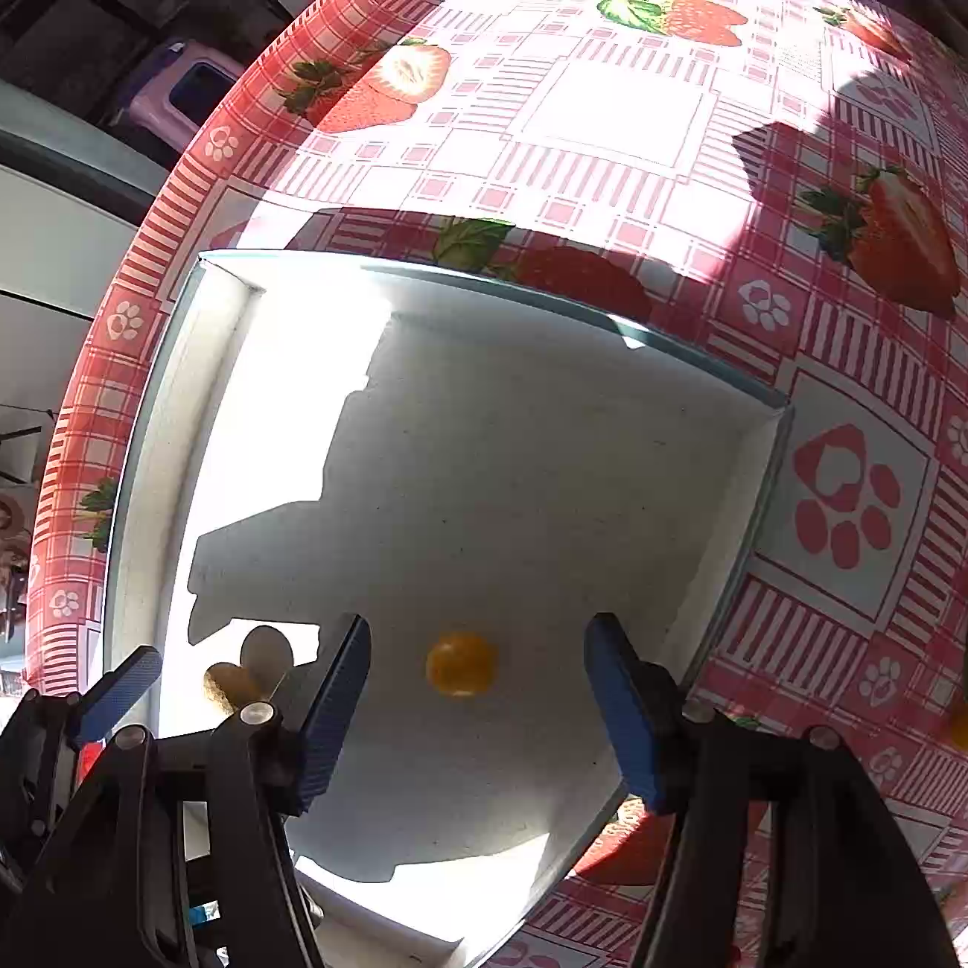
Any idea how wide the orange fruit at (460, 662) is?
2.1 centimeters

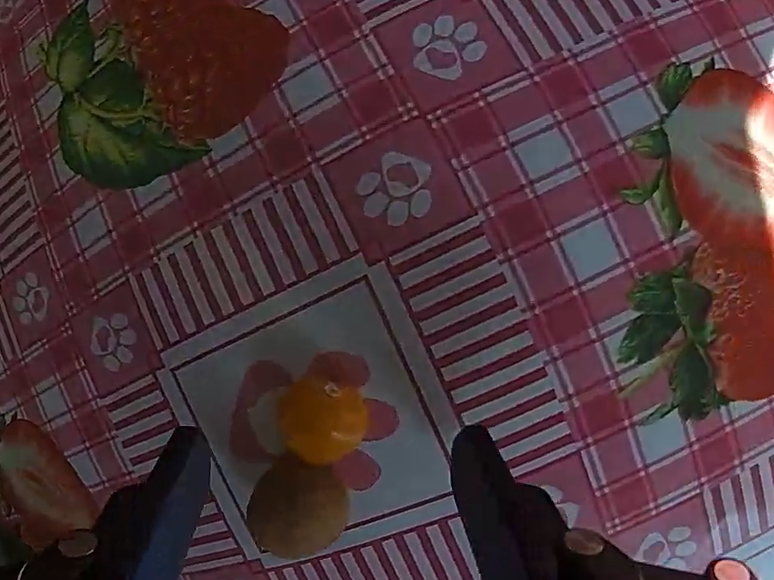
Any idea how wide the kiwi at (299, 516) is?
2.5 centimeters

